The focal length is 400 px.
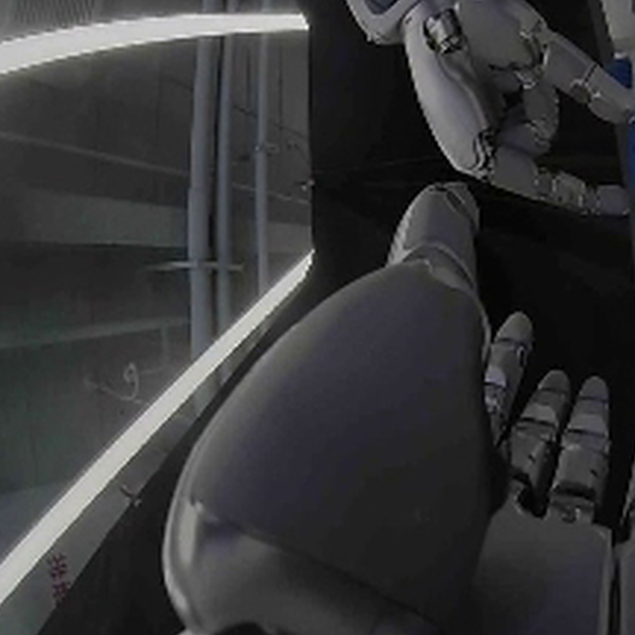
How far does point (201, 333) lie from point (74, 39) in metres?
1.384

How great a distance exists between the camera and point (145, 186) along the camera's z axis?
2.283 m

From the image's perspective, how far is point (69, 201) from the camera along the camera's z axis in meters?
1.900

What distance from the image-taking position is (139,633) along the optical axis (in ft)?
2.347

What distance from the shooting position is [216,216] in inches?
94.31

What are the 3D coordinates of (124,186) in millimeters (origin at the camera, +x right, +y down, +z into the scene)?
(-1137, -568, 2186)

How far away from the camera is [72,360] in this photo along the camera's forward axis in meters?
2.110

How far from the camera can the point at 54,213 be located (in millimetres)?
1850

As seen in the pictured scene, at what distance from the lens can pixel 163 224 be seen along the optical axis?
2336 millimetres

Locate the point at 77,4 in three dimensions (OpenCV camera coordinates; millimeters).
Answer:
(-1459, -1352, 1850)

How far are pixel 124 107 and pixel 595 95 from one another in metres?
2.510

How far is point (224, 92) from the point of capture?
2.332 m

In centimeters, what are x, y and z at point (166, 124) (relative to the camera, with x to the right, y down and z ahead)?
(-98.2, -92.8, 235.2)

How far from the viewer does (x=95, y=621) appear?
756mm
